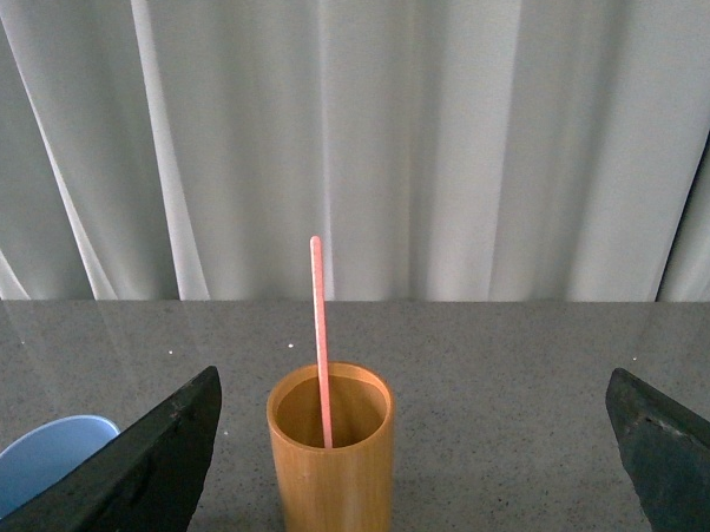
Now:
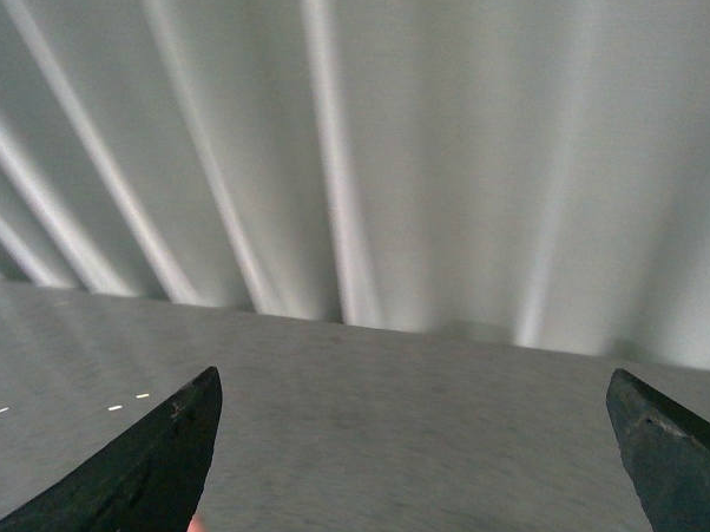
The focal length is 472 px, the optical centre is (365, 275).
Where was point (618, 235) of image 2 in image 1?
[373, 193]
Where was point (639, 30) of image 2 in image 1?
[353, 44]
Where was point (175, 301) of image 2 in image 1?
[2, 297]
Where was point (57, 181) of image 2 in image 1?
out of view
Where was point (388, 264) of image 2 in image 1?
[209, 233]
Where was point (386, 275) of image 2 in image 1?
[208, 244]
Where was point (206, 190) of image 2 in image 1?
[41, 177]
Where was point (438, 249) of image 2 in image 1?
[250, 220]
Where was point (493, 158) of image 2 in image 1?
[283, 142]
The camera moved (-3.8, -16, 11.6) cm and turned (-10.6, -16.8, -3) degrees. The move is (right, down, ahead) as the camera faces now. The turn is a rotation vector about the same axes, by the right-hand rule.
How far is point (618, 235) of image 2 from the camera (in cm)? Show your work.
In image 1: (373, 193)
Lens distortion: small
With the camera's turn undone = (373, 193) rotated by (10.6, 16.8, 3) degrees = (528, 96)
Disparity in y = 96 - 235 = -139 px
Pixels from centre = 96 - 275 = -179 px
Depth = (focal length · move down - pixels from centre · move ahead) / disparity = (472 · (-16) - (-179) · 11.6) / (-139) = (-7552 - (-2076.4)) / (-139) = -5475.6 / (-139) = 39.4 cm
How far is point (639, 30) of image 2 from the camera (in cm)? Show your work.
In image 1: (353, 44)
Lens distortion: small
With the camera's turn undone = (353, 44) rotated by (10.6, 16.8, 3) degrees = (519, -87)
Disparity in x = 519 - 639 = -120 px
Pixels from centre = 519 - 365 = 154 px
Depth = (focal length · move right - pixels from centre · move ahead) / disparity = (472 · (-3.8) - 154 · 11.6) / (-120) = (-1793.6 - 1786.4) / (-120) = -3580 / (-120) = 29.8 cm
